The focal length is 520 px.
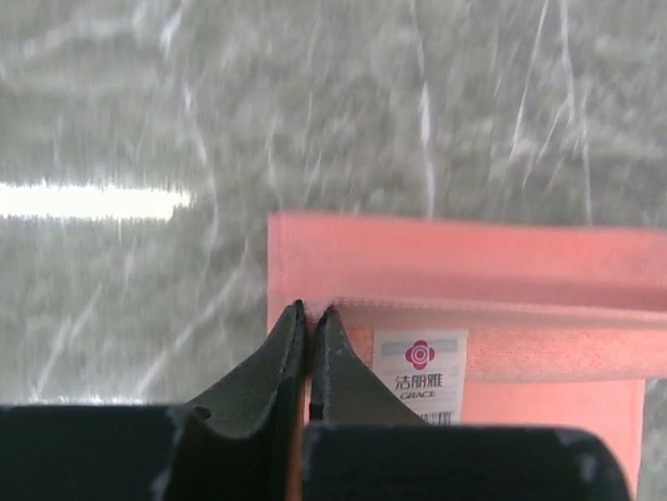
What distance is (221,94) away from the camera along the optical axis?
269 millimetres

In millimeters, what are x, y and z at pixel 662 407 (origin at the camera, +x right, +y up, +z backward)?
(228, -109, -352)

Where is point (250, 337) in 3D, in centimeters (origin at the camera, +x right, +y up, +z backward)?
(-4.5, -4.7, -28.0)

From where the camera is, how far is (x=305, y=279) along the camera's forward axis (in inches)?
10.79

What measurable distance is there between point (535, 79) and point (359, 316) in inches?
8.90

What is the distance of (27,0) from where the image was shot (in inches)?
9.66

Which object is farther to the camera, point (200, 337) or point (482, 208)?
point (482, 208)

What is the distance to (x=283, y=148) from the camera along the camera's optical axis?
10.97 inches

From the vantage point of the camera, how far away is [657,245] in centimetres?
33.5

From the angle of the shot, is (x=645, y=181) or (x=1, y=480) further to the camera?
(x=645, y=181)

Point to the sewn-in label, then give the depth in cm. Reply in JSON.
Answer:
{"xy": [419, 374], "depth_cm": 17.2}

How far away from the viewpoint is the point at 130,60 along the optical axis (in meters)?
0.258

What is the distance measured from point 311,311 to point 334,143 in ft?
0.532

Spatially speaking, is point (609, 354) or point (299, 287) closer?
point (609, 354)

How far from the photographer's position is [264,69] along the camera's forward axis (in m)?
0.274

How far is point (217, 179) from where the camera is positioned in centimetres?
27.1

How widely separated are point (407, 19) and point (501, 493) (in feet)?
0.981

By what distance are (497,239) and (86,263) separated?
0.748 feet
